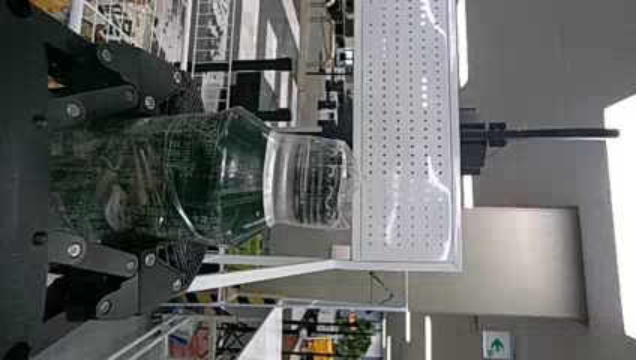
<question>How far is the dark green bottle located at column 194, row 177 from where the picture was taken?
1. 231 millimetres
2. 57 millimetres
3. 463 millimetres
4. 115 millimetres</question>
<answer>4</answer>
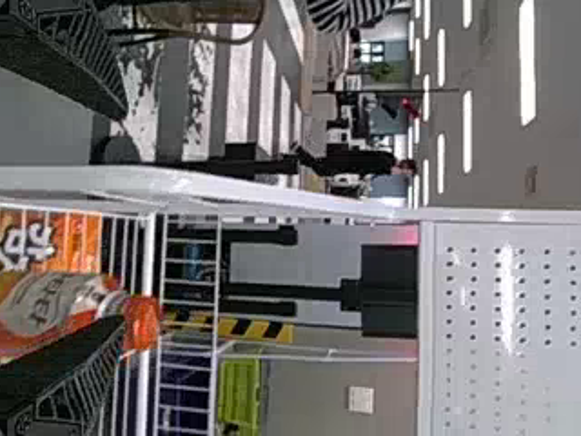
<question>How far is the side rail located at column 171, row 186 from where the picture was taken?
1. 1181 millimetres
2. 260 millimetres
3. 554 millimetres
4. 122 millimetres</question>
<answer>2</answer>
